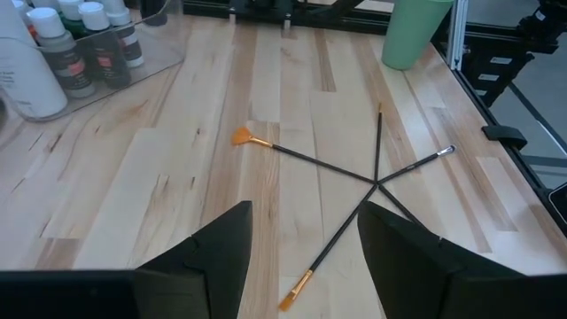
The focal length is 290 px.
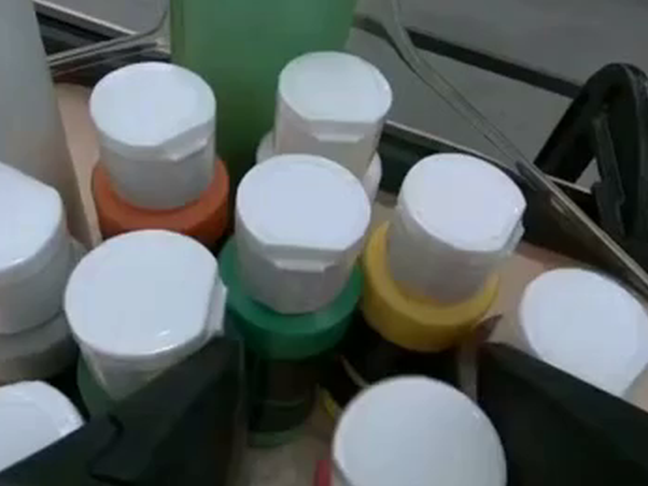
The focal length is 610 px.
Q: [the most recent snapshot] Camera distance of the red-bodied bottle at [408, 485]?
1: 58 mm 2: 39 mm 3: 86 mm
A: 3
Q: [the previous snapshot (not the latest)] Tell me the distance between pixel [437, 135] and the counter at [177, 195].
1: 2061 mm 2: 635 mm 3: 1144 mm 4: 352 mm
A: 4
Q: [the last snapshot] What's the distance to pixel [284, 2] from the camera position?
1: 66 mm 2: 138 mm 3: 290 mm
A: 2
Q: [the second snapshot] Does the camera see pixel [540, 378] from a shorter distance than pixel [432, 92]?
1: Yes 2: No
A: 1
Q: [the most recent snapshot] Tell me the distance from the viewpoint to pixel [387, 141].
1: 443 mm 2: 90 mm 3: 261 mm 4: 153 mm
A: 3
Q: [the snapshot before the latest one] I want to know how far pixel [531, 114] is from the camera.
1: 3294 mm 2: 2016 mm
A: 2
